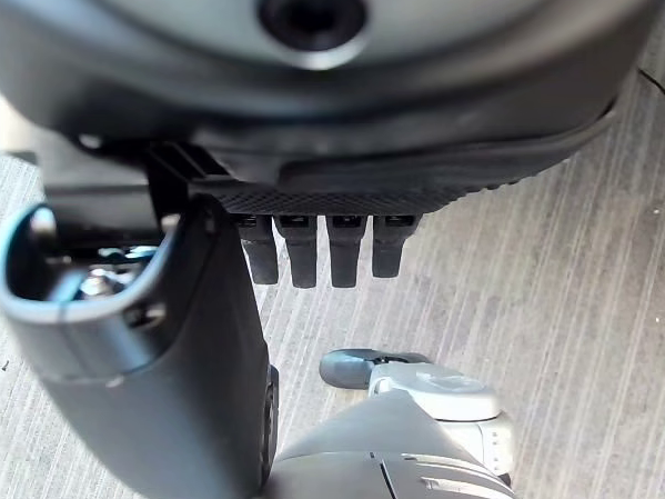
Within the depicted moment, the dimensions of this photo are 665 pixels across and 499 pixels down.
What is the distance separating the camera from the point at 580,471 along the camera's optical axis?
1.673 ft

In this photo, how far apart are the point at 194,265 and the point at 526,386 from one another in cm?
62.6

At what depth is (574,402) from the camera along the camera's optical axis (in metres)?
0.528

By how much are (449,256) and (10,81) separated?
23.87 inches

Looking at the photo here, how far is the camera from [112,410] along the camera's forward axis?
6.1 centimetres

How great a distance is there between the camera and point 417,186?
7.8 centimetres

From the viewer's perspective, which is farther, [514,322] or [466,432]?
[514,322]

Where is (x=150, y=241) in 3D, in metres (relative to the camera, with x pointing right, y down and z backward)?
(-0.036, -0.001, -0.065)

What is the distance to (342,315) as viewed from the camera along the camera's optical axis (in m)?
0.614

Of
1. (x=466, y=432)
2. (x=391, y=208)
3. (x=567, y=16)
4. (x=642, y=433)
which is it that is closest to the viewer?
(x=567, y=16)

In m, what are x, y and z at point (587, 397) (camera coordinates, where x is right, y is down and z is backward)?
(0.400, 0.232, -0.526)

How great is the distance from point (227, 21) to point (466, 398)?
0.338 m

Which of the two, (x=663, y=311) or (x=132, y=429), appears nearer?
(x=132, y=429)

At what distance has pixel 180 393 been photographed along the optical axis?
66 millimetres

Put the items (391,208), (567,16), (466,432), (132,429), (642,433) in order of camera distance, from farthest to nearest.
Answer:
(642,433) > (466,432) > (391,208) > (132,429) > (567,16)

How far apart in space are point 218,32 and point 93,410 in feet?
0.218

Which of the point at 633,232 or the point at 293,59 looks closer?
the point at 293,59

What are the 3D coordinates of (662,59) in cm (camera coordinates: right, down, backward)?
(56.7, -32.7, -58.2)

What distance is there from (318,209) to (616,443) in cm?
67.8

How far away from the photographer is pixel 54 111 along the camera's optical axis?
50mm

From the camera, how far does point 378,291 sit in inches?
23.97

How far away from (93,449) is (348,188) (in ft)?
0.263

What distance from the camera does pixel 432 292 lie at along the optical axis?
0.592 metres
